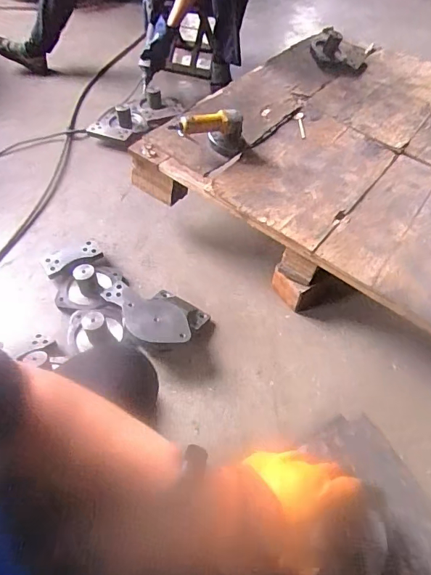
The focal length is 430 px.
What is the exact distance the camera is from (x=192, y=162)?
3.627ft

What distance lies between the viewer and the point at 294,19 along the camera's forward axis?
2.192 m

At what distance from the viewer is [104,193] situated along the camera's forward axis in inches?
53.16

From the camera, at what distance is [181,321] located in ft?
3.119

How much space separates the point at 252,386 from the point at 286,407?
9.7cm

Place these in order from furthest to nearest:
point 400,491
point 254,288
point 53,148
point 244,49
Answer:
1. point 244,49
2. point 53,148
3. point 254,288
4. point 400,491

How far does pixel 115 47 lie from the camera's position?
2158mm

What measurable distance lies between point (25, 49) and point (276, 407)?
1.798m

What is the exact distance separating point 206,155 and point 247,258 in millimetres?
293

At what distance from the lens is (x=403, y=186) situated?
1188 mm

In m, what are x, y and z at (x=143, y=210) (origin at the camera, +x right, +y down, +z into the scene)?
(-0.216, -0.231, 1.292)

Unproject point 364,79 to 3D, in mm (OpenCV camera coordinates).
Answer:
(531, -741, 1539)

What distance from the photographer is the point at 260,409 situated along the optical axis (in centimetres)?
95.8

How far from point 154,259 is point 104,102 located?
89.3cm

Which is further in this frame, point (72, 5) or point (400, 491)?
point (72, 5)

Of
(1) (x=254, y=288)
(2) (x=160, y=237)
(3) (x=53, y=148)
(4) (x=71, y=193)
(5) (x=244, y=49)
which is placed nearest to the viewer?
(1) (x=254, y=288)

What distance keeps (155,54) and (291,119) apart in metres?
0.639

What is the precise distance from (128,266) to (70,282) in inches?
6.39

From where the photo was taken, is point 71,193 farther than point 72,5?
No

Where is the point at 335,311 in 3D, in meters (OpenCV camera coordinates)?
(0.291, 0.057, 1.045)

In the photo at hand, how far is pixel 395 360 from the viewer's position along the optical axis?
0.972 metres

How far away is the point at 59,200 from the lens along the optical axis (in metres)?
1.368

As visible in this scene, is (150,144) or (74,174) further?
(74,174)
